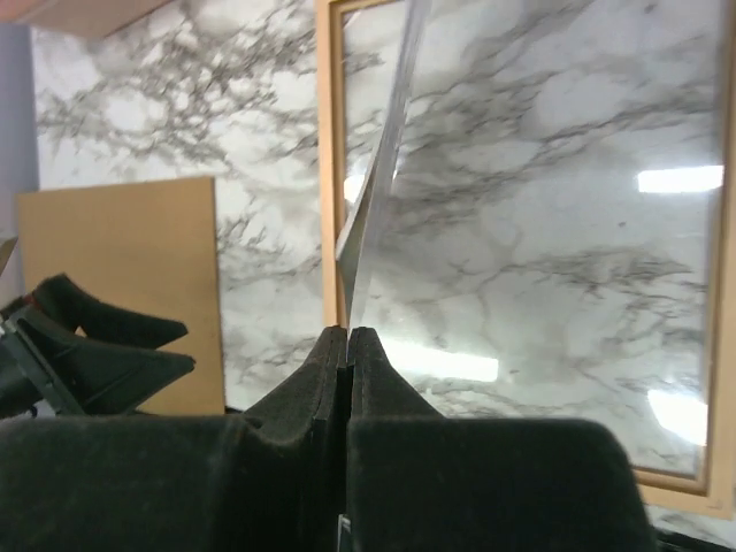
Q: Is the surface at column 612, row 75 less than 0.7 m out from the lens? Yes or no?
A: yes
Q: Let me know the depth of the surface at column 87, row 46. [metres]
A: 0.584
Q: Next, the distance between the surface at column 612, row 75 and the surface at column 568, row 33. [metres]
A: 0.047
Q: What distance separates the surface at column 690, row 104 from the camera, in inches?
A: 12.6
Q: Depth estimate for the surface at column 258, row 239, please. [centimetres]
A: 49.7
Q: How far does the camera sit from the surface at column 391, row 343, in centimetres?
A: 44.0
